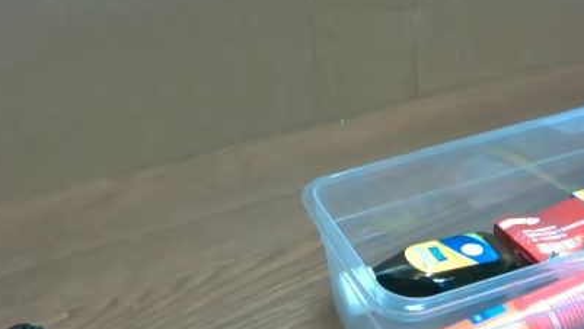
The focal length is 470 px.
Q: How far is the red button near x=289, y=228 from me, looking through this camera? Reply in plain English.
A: This photo doesn't show any red button.
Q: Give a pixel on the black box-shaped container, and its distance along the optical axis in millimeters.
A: I can't answer that: there isn't a black box-shaped container in the photo.
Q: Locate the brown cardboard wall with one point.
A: x=95, y=40
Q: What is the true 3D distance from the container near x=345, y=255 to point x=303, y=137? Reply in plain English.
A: It's about 389 mm.
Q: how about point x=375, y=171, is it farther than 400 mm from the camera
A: no
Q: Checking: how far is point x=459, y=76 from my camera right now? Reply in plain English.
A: Around 693 mm.
